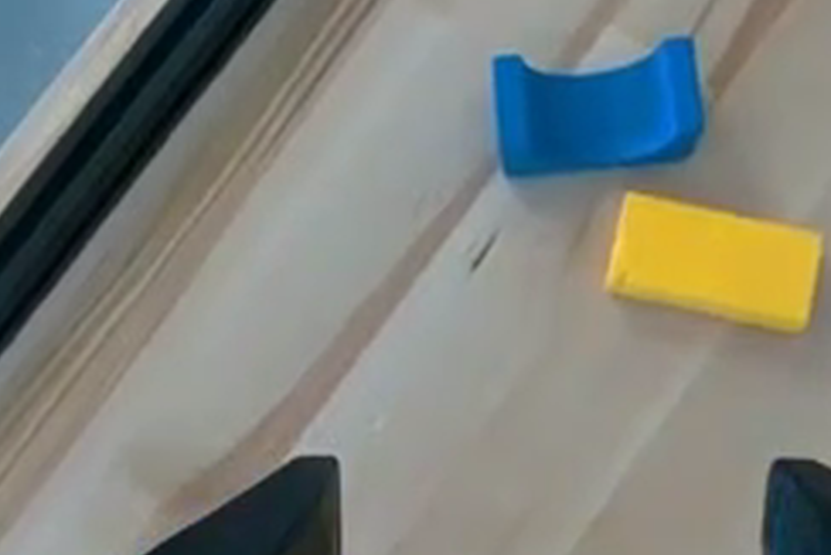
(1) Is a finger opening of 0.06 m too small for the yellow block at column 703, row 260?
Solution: No
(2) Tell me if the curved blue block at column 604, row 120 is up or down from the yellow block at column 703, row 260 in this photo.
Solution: up
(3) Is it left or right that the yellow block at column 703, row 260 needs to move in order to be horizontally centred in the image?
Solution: left
